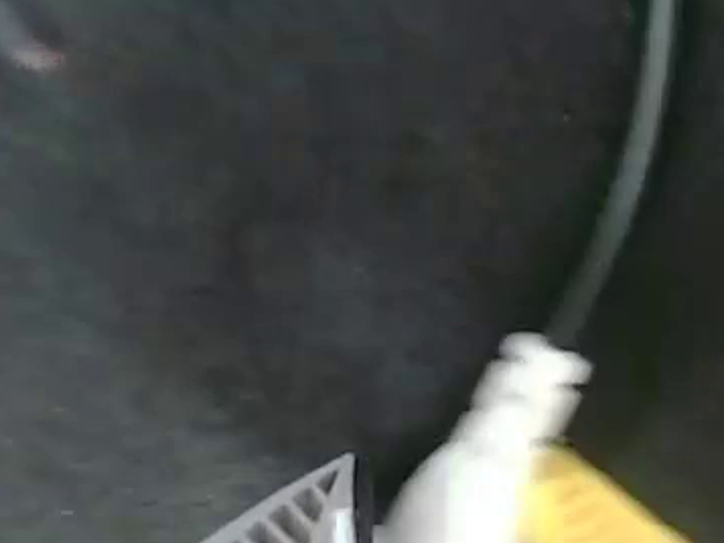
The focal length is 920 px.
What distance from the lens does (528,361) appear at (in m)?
0.103

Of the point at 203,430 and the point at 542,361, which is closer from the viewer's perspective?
the point at 542,361

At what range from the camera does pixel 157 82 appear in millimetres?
111

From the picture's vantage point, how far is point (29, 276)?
12.0 cm

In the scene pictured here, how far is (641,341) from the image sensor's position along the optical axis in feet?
0.373

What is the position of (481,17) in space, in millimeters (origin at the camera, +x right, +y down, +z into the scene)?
(13, -28, 105)

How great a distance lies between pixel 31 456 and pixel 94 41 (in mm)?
56

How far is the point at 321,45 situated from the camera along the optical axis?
107 millimetres

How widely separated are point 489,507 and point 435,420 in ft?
0.060

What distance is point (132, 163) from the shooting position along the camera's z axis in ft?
0.373

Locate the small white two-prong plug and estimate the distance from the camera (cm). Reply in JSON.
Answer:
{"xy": [455, 537], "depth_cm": 10.4}

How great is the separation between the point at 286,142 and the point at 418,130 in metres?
0.016

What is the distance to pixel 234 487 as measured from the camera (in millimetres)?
126

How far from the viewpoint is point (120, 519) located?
12.9cm

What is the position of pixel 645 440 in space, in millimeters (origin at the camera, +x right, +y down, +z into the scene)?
(37, 22, 118)

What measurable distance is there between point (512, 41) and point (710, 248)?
0.112ft
